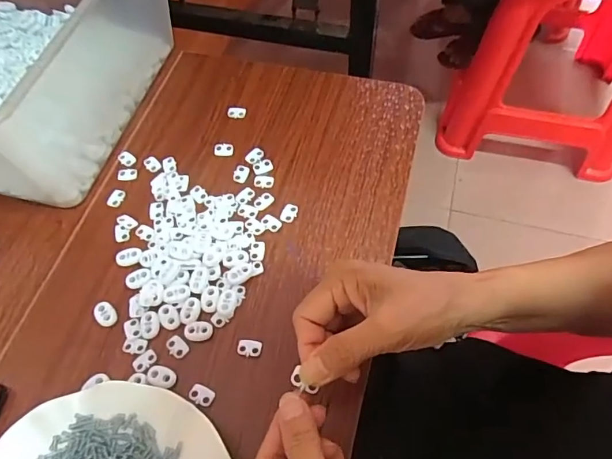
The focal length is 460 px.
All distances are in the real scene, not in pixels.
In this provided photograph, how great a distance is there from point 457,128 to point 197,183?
2.578ft

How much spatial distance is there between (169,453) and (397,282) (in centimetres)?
20.0

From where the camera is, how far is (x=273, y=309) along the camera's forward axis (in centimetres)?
38.3

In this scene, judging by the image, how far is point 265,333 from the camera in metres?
0.37

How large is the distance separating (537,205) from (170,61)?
0.82 m

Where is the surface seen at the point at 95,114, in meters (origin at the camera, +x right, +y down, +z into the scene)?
(-0.213, -0.117, 0.469)

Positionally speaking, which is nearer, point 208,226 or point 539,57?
point 208,226

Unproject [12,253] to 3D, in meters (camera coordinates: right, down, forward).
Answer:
(-0.268, 0.022, 0.423)

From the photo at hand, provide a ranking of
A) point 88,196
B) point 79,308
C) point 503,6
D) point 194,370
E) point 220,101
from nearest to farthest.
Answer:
point 194,370
point 79,308
point 88,196
point 220,101
point 503,6

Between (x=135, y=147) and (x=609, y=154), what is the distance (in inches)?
38.14

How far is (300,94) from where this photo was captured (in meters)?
0.49

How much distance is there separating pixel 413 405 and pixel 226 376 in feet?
0.54

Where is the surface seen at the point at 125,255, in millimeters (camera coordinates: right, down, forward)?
(-159, 23, 408)

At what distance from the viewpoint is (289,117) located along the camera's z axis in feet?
1.59

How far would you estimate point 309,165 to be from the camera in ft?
1.49

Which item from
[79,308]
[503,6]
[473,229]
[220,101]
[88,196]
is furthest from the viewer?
[473,229]

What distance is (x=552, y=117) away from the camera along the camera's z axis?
3.097ft

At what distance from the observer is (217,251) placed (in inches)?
15.87

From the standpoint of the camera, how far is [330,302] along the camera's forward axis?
0.997ft

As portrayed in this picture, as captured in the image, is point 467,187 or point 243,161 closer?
point 243,161

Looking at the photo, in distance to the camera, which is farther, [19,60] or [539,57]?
[539,57]

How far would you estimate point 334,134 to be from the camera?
476mm

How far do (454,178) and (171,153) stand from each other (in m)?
0.75
